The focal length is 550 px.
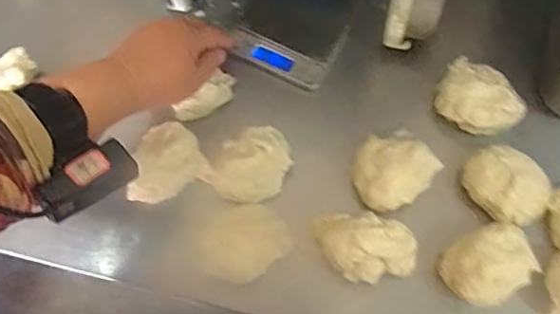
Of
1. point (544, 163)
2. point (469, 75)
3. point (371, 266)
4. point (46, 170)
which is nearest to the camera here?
point (46, 170)

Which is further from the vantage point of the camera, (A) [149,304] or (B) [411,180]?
(A) [149,304]

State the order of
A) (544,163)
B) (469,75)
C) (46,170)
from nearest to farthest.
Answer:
(46,170), (469,75), (544,163)

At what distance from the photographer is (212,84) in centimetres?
52.1

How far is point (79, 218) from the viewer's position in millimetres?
947

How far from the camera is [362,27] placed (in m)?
0.582

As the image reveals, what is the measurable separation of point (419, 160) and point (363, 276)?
11.2cm

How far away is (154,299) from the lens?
1.134m

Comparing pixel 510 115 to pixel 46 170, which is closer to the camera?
pixel 46 170

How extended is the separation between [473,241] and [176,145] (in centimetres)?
27.1

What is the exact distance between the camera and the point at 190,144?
1.652ft

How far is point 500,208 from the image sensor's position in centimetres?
47.3

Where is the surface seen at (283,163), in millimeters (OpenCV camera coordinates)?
(3, 6, 496)

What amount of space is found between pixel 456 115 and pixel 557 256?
150 mm

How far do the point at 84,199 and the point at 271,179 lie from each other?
168 millimetres

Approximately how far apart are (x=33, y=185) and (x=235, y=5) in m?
0.301

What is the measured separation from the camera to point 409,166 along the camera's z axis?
47.9 centimetres

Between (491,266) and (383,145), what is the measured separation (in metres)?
0.135

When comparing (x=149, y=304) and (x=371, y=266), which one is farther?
(x=149, y=304)

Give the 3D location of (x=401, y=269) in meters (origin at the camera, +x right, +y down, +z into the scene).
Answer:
(0.103, 0.096, 0.465)

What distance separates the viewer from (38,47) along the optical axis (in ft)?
2.050

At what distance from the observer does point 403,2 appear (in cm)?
48.8

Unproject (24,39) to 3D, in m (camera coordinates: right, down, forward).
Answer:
(-0.291, -0.134, 0.621)
